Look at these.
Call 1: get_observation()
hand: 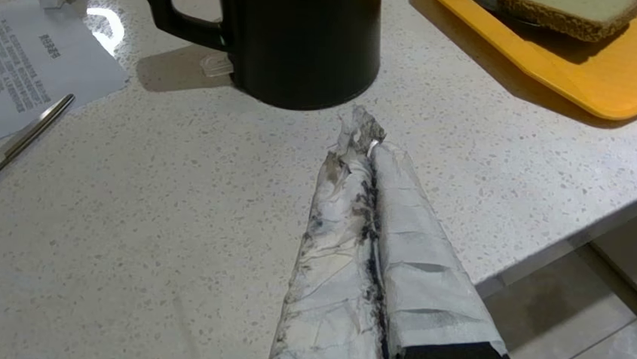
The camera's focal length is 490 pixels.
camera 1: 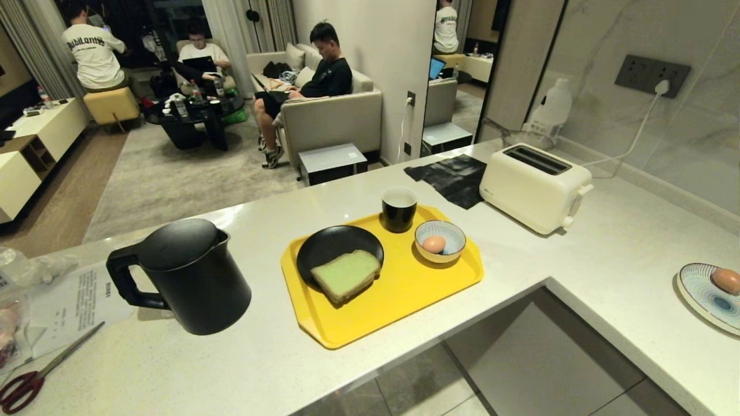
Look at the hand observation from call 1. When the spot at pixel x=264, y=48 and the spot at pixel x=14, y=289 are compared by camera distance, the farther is the spot at pixel x=264, y=48.
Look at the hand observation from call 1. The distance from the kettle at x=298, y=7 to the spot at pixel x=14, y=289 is 276mm.
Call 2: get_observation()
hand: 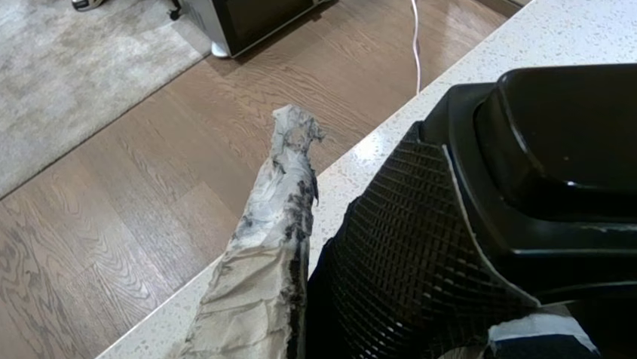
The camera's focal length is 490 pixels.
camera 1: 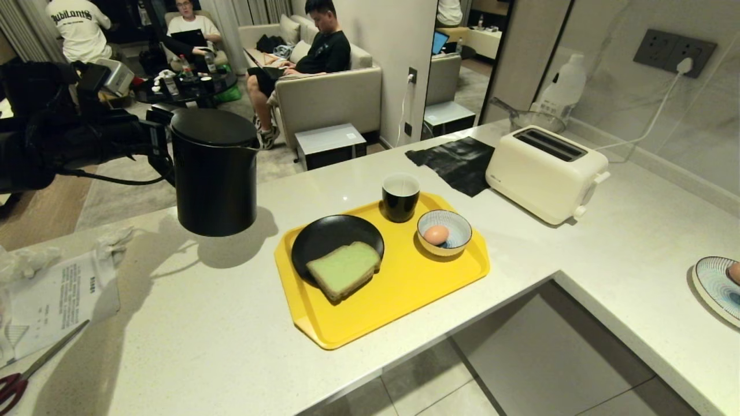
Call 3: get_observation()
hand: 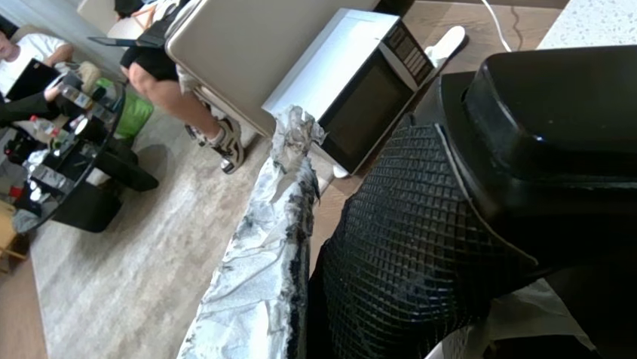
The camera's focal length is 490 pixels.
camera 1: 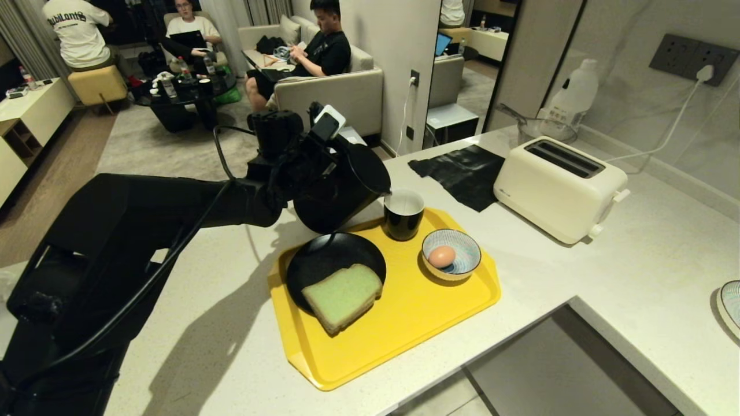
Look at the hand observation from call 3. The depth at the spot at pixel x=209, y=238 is 2204mm.
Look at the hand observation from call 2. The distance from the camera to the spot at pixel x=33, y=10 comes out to 2149mm.
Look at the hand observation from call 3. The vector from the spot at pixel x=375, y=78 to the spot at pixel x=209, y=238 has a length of 1079mm.
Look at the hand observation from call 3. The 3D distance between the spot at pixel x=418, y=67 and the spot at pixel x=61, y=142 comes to 2159mm.
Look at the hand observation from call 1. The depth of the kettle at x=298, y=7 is 358mm.
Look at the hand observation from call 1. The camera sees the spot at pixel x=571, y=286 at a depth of 1225mm.
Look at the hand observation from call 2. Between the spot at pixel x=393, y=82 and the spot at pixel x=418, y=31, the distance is 253mm.
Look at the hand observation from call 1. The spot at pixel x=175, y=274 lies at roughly 327mm from the camera.
